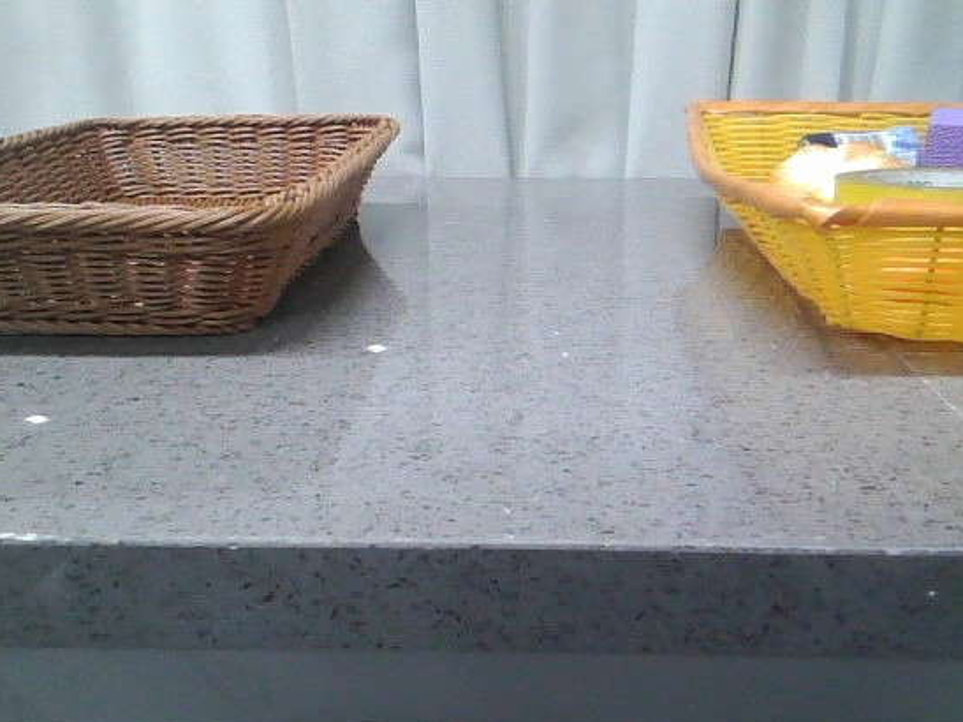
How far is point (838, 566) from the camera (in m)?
0.25
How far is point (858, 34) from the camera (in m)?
0.82
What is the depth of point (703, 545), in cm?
25.1
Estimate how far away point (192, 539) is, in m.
0.25
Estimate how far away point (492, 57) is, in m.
0.80
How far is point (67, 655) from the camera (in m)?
0.29
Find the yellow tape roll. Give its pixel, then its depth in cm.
(900, 182), 51.0 cm
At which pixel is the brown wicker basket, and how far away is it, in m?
(95, 224), 0.352 m
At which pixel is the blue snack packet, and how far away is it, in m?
(900, 145), 0.633 m
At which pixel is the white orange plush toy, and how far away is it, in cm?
(810, 169), 58.3 cm
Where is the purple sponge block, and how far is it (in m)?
(951, 138), 0.592 m
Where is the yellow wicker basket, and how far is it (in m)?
(958, 268), 0.344 m
